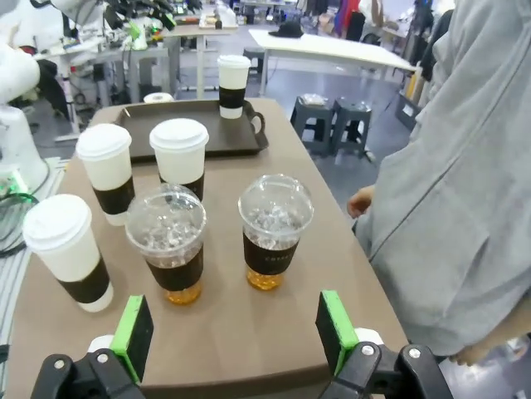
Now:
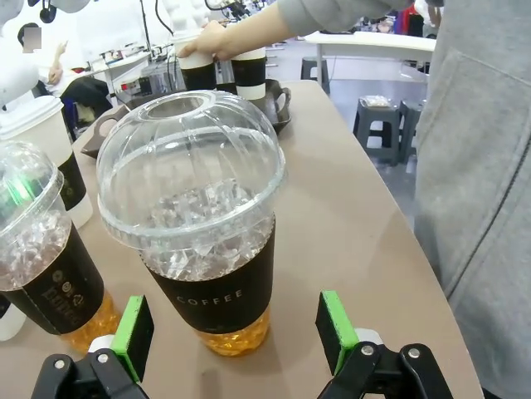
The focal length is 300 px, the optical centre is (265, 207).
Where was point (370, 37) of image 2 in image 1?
[315, 44]
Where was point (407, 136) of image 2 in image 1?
[338, 131]
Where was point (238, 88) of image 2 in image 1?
[222, 108]
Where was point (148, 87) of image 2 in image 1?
[101, 74]
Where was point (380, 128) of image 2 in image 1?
[314, 122]
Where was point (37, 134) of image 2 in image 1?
[119, 160]
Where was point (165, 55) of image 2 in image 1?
[118, 41]
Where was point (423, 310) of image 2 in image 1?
[357, 267]
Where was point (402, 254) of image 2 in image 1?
[344, 238]
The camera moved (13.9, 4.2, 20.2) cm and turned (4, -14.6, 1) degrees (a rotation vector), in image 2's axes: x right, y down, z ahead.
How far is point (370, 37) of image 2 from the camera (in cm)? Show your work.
Same point in image 1: (315, 44)
Lens distortion: too large to triangulate
Depth: about 164.3 cm
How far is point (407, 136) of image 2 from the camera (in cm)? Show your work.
Same point in image 1: (338, 131)
Lens distortion: too large to triangulate
Depth: about 191.1 cm
